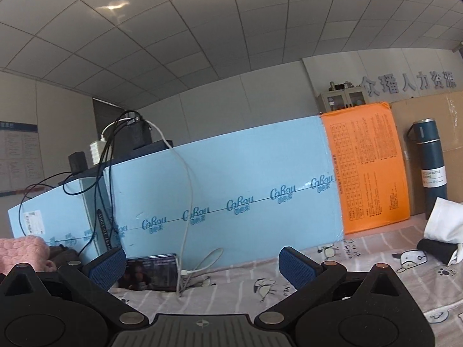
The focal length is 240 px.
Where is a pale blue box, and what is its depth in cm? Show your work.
Position in the image: (266, 193)
Endpoints: (212, 137), (238, 263)
Size in pixels = √((238 − 212)² + (263 − 137)²) = 129 px
Physical size ≈ 25.5 cm
Depth = focal length × physical size / size in pixels = 240 × 25.5 / 129 = 47.4 cm
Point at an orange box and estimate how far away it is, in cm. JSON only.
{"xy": [365, 147], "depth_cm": 44.2}
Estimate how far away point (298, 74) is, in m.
3.589
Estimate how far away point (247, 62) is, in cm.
343.7
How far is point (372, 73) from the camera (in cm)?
308.6
